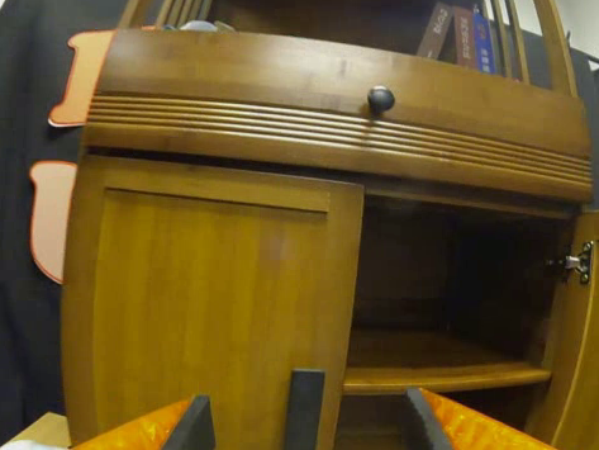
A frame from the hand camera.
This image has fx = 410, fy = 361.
Seen from the camera, the spot at pixel (27,265) lies at a depth of 0.822 meters.
The direct distance between the shoe cabinet located at (324,122) and the wooden shelf located at (442,364) works out to 0.340 meters.
From where the picture was taken, the wooden shelf located at (442,364) is about 0.438 meters away.
The distance of the spot at pixel (540,226) from the spot at pixel (564,221) is about 0.051 meters.
The shoe cabinet located at (324,122) sits 0.357 meters from the camera.
Seen from the camera, the spot at pixel (245,418) lies at a depth of 0.359 meters.
From the spot at pixel (224,102) to the spot at pixel (243,303) it is 0.211 meters.
